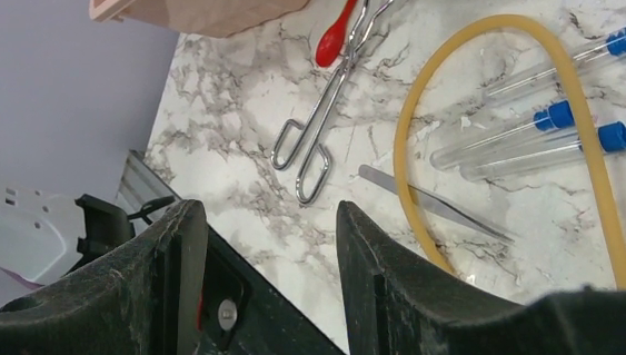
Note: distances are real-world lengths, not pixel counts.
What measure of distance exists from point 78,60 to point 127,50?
2.70 inches

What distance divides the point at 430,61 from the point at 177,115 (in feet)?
1.29

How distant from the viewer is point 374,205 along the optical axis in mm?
342

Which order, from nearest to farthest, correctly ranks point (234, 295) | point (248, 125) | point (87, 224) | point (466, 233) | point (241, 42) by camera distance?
point (466, 233) → point (87, 224) → point (234, 295) → point (248, 125) → point (241, 42)

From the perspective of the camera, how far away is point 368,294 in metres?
0.09

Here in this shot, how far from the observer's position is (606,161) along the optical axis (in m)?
0.24

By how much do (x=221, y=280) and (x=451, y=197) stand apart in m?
0.26

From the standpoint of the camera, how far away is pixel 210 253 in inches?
19.28

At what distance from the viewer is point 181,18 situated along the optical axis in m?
0.46

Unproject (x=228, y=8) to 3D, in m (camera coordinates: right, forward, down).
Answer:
(-0.078, 0.432, -0.155)

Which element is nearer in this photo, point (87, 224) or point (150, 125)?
point (87, 224)

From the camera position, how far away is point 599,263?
9.18 inches

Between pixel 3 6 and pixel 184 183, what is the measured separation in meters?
0.32

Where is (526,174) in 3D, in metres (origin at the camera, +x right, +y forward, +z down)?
(0.114, 0.264, -0.002)

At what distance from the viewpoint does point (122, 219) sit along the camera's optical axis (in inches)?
17.75

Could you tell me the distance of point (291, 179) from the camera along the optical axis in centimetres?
41.6

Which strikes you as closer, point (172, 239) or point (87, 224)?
point (172, 239)

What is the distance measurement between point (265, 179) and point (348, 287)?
1.099ft

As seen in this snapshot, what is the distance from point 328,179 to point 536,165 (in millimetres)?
161

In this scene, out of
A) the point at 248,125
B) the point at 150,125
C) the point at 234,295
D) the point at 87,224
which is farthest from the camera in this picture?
the point at 150,125

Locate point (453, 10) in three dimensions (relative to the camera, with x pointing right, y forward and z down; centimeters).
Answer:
(9.1, 31.4, -10.9)

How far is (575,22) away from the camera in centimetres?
25.5
